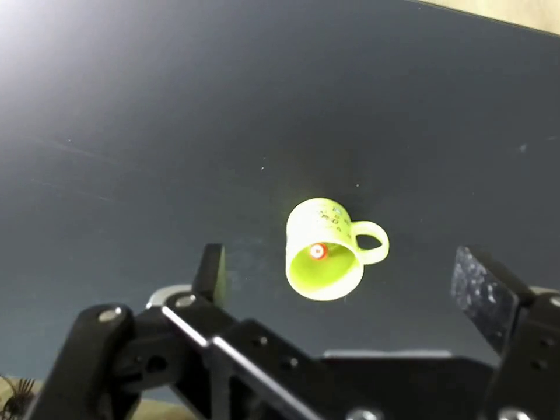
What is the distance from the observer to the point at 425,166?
0.528 m

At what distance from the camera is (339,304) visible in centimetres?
63.7

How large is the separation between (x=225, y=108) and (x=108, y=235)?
9.66 inches

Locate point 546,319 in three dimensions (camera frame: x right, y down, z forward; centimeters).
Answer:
(6.6, 2.7, 10.9)

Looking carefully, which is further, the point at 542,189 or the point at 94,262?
the point at 94,262

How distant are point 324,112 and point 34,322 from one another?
1.812 feet

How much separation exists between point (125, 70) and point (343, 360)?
0.460m

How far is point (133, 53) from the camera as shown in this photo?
0.461m

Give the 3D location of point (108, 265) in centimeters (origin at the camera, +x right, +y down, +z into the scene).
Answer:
(-24.6, 7.9, 60.2)

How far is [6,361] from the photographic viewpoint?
2.317 feet

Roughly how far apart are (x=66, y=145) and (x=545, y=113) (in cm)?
56.0

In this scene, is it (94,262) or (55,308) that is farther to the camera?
(55,308)

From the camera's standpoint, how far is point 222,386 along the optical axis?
0.318ft

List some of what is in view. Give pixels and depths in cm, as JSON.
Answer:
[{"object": "marker", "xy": [318, 250], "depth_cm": 51.5}, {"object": "cup", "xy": [321, 225], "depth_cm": 49.2}]

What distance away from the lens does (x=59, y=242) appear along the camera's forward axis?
58.4cm

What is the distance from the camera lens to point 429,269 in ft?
1.988

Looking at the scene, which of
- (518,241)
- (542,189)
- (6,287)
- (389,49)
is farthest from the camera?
(6,287)

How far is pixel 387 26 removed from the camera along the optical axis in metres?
0.450
